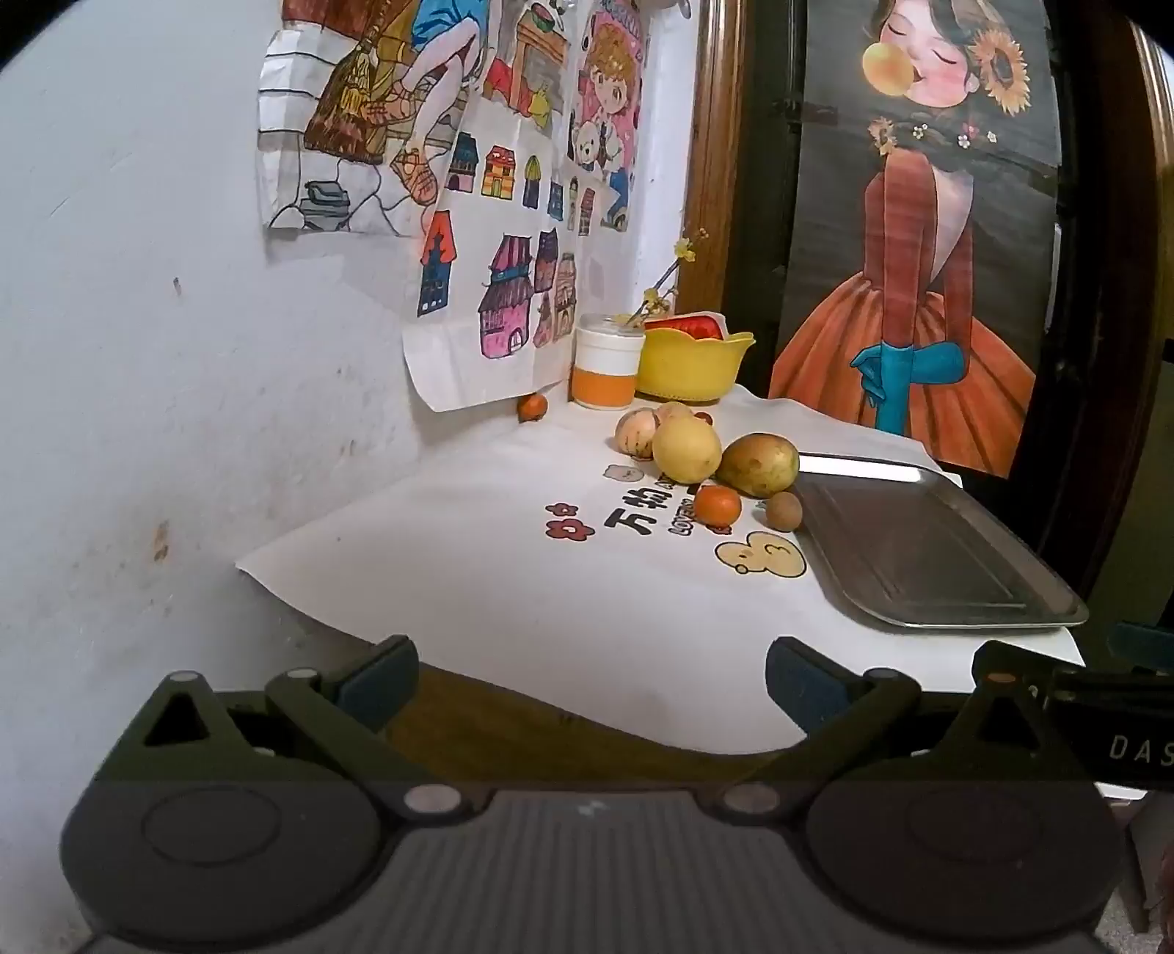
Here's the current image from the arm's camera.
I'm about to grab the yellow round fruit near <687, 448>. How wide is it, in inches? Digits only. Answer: 2.2
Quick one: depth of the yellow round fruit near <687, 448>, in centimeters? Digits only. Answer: 41.6
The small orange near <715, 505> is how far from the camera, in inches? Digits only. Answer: 14.2
